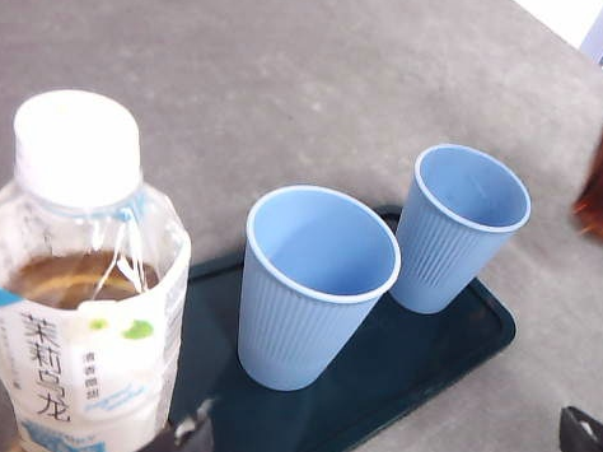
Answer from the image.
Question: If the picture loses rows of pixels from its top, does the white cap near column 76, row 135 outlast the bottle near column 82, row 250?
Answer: no

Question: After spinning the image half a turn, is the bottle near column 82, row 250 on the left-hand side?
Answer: no

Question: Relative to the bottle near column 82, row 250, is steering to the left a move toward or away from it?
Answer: toward

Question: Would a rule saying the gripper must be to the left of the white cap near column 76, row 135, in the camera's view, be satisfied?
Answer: no

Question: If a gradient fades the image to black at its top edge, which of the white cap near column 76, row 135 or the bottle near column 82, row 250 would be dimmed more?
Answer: the white cap

